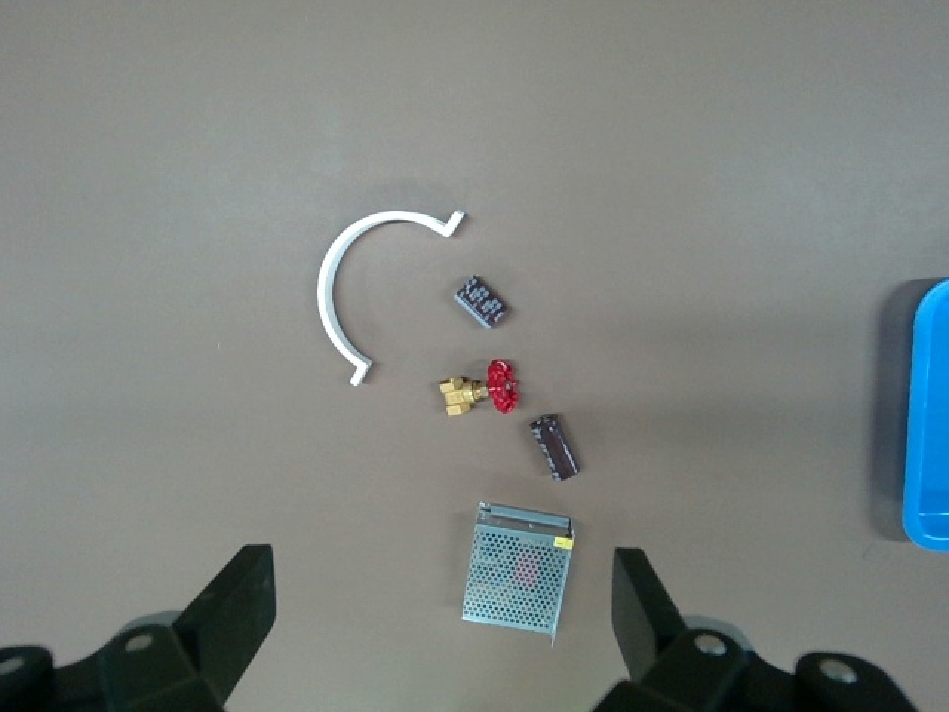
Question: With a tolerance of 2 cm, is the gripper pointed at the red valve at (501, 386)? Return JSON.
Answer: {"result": false}

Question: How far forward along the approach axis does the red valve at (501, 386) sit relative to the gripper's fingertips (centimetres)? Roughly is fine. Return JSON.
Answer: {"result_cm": 39}

